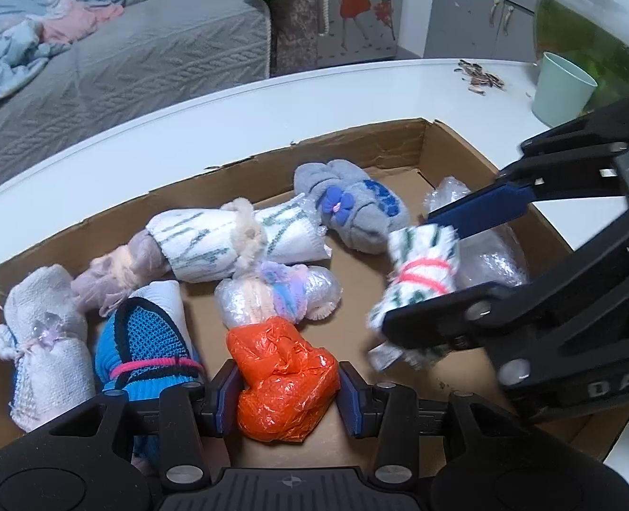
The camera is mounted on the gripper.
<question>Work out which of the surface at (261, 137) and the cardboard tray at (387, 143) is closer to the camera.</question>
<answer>That would be the cardboard tray at (387, 143).</answer>
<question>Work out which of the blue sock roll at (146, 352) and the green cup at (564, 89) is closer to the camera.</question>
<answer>That would be the blue sock roll.</answer>
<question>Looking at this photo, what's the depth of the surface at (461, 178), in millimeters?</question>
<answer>216 millimeters.</answer>
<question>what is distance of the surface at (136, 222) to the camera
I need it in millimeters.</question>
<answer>Looks like 177 millimeters.</answer>
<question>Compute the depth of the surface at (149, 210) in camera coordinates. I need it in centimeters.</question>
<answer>17.7 centimeters or so.</answer>
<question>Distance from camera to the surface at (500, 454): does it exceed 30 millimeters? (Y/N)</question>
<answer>Y.</answer>
